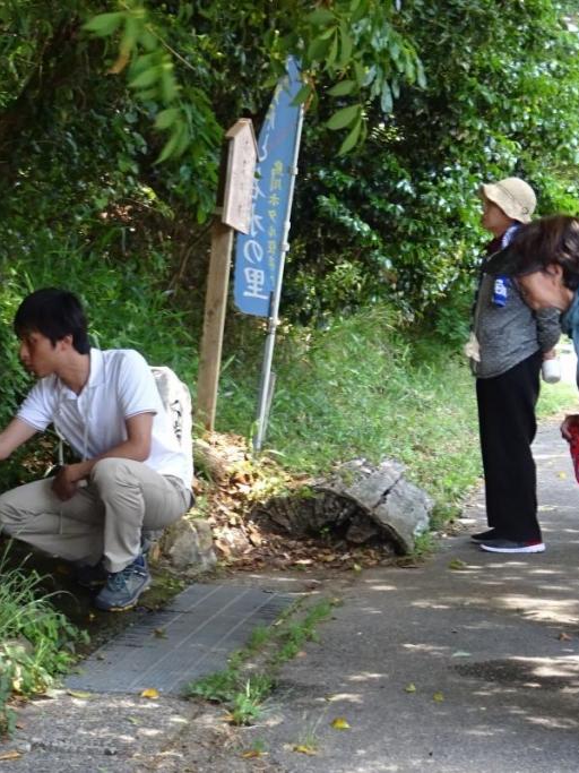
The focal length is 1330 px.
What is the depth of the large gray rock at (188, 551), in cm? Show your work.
Edge pixels: (153, 553), (216, 553)
Real size ≈ 31.6 cm
Size in pixels = 216 − 153 = 63 px
Distance from the camera = focal length × real size ÷ size in pixels = 1330 × 31.6 ÷ 63 = 667.1 cm
